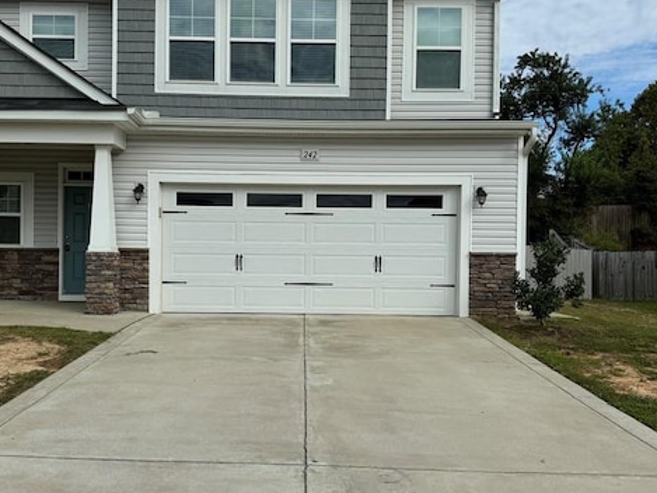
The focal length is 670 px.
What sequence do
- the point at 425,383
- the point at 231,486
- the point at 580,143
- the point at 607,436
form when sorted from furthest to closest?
the point at 580,143 > the point at 425,383 > the point at 607,436 > the point at 231,486

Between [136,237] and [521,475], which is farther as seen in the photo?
[136,237]

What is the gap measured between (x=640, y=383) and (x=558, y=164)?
66.0ft

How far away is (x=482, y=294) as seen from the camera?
39.7ft

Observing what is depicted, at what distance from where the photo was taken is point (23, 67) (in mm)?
11319

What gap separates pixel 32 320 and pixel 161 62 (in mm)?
5250

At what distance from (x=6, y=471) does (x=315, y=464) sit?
2036 millimetres

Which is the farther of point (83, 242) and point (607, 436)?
point (83, 242)

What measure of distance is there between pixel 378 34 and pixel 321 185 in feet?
10.2

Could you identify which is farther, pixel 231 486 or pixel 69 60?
pixel 69 60

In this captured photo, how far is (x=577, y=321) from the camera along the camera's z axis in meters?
12.5

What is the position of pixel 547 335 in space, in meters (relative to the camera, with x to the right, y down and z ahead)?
(3.38, 1.38, 10.54)

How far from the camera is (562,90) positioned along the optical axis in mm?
31494

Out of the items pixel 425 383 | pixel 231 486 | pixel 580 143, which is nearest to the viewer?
pixel 231 486

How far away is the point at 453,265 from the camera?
12189mm

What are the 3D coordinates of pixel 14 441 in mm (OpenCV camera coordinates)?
(-2309, 1438, 4812)

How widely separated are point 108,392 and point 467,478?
3.57 metres

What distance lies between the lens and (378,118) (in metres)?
12.6

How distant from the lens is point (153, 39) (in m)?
12.4

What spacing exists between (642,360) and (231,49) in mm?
8673

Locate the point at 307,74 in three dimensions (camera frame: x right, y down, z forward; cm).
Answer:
(-40, -322, 1269)

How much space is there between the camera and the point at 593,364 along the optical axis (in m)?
8.47

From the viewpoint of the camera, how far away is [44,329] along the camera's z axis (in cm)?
948
